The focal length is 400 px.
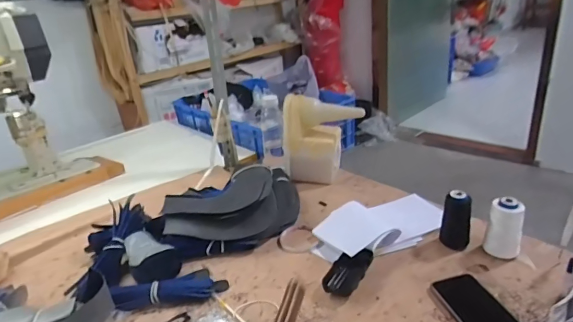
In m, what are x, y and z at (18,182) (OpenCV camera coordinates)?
(-0.682, 0.055, 1.026)

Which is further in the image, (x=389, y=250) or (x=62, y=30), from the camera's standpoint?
(x=62, y=30)

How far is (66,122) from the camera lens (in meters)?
2.329

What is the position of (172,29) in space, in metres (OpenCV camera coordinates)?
(-0.636, -0.734, 2.258)

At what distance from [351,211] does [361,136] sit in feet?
7.241

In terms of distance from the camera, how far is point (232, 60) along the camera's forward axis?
2646 millimetres

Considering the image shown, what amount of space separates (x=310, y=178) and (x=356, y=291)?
1.252ft

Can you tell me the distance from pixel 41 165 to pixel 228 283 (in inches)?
26.53

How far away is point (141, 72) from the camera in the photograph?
7.226ft

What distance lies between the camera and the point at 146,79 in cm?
223.0

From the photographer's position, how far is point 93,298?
1.936 feet

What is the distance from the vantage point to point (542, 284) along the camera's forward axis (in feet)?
2.044

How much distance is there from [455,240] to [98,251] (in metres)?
0.656

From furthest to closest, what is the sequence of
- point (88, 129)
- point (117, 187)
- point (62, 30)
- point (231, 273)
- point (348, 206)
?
point (88, 129) → point (62, 30) → point (117, 187) → point (348, 206) → point (231, 273)

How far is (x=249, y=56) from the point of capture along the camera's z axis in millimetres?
2863

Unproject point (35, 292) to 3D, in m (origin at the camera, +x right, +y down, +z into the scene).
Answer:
(-0.439, 0.230, 0.699)

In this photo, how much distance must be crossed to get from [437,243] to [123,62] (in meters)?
1.896

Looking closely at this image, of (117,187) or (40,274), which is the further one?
(117,187)

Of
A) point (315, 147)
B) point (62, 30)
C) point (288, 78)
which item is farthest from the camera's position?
point (62, 30)

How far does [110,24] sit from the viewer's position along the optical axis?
2015mm

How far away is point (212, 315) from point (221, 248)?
16.6cm

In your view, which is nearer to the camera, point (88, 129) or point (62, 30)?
point (62, 30)

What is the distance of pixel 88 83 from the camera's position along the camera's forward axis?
2304 millimetres
